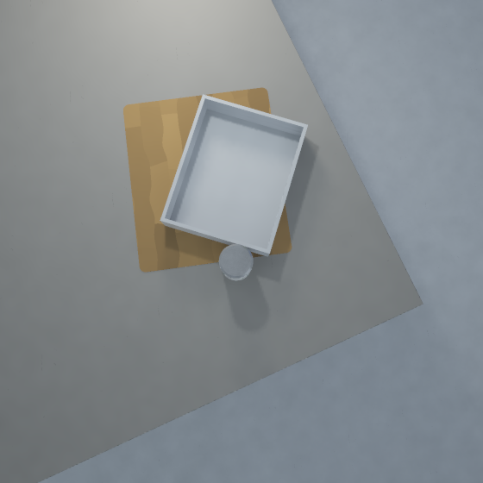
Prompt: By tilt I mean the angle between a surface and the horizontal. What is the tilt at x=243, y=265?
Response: 0 deg

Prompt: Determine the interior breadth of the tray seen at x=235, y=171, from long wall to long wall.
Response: 244 millimetres

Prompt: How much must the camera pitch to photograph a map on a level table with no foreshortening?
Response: 8 deg

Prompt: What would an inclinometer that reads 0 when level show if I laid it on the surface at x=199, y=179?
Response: 0 deg

